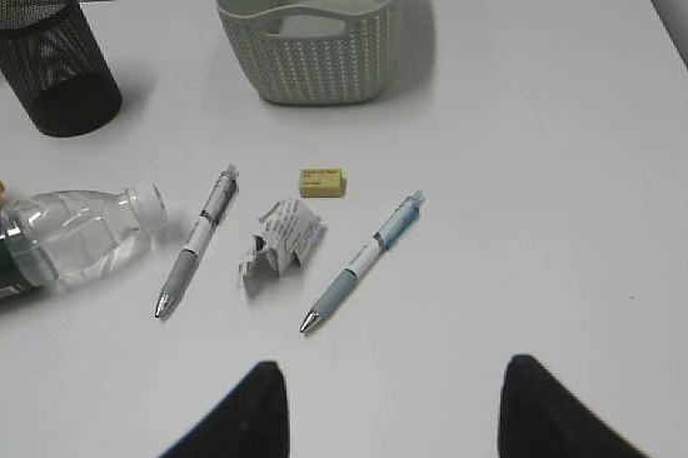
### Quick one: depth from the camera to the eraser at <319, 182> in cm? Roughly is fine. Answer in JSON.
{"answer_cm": 47}

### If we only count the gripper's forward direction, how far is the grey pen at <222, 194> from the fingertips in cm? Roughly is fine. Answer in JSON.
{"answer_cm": 36}

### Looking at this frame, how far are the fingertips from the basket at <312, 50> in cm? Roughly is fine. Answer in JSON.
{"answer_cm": 42}

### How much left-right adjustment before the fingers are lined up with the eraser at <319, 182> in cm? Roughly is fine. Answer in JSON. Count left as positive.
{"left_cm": 5}

